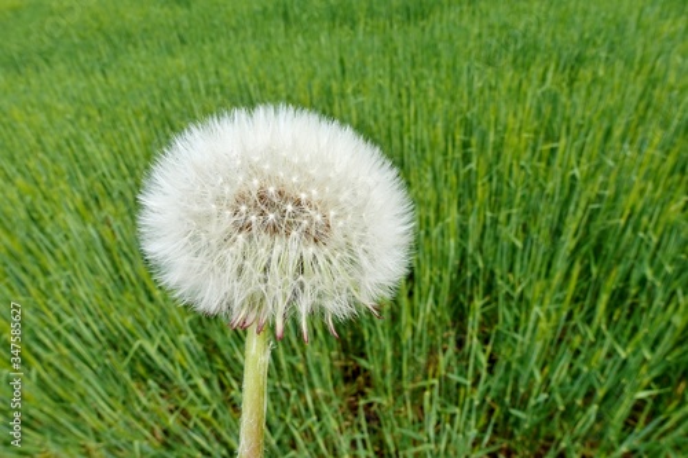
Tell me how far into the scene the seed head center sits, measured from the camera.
17.3 cm
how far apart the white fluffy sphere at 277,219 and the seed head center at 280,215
0.1 cm
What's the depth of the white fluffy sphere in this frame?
17.3 cm
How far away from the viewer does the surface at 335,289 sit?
17.4 cm
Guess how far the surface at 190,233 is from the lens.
17.9 cm
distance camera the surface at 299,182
17.8 cm
